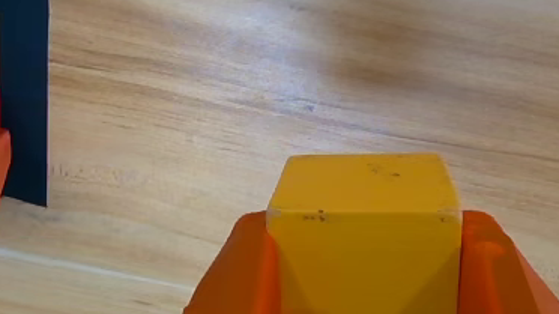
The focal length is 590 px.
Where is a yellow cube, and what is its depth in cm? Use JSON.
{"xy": [362, 226], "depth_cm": 12.4}
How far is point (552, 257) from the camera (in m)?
0.268
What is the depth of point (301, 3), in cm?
22.0
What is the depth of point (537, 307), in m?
0.104
